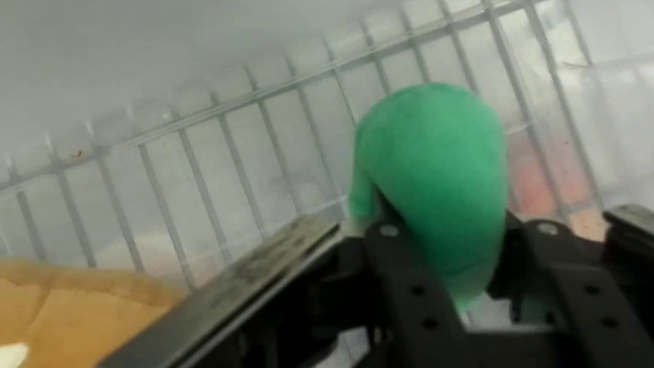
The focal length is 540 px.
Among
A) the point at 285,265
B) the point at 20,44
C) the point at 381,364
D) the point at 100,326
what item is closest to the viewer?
the point at 381,364

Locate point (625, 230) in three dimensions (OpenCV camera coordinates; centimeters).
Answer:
(7.2, 1.1, 12.9)

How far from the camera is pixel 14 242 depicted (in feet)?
0.816

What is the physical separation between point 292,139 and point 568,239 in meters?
0.148

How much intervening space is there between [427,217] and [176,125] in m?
0.151

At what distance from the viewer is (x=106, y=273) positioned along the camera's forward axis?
0.701 feet

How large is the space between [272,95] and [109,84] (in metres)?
0.074

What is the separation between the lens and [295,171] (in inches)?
9.90

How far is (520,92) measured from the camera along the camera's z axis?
25.2 centimetres

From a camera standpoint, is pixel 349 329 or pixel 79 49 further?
pixel 79 49

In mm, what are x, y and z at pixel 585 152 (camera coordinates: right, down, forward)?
(123, -15, 254)

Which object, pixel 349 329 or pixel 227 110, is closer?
pixel 349 329

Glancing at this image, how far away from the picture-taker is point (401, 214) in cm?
14.0

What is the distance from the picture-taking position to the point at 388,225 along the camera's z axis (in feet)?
0.425

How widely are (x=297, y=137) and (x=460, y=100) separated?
11.2cm

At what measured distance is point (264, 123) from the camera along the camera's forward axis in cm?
25.0

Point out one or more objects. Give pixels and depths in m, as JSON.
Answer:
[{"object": "orange plush", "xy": [34, 314], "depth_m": 0.196}, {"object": "green plush toy", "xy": [441, 159], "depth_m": 0.139}]

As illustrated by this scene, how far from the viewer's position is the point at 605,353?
83mm
